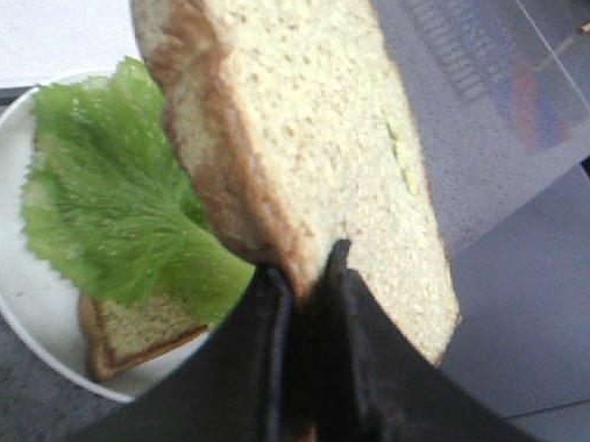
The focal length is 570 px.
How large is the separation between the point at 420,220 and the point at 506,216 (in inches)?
17.35

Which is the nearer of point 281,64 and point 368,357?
point 368,357

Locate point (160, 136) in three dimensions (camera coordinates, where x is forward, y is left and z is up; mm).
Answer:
(294, 69, 44)

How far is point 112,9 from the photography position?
360 millimetres

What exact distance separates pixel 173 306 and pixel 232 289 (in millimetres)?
29

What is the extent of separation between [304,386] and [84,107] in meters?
0.213

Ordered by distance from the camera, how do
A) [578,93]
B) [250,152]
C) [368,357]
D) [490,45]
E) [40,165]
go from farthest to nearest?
1. [578,93]
2. [490,45]
3. [40,165]
4. [250,152]
5. [368,357]

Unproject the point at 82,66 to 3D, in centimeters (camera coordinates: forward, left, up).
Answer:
(32.8, 12.2, 8.9)

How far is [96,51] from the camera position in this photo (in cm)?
33.8

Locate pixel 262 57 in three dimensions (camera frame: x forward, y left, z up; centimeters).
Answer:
(11.3, 0.7, 3.3)

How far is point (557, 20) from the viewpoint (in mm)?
1040

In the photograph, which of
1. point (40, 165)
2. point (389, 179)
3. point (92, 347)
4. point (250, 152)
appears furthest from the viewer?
point (40, 165)

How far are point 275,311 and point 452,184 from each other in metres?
0.464

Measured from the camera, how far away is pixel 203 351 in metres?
0.086

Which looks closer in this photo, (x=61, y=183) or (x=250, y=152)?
(x=250, y=152)

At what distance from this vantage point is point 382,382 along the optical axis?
0.077 meters

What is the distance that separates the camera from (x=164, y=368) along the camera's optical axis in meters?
0.270

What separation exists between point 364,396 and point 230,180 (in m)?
0.050

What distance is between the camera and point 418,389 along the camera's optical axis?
0.076 m

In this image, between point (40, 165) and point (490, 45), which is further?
point (490, 45)

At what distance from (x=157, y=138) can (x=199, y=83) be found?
0.195 m

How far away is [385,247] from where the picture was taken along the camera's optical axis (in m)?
0.148

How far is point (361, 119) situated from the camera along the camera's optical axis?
14.5cm
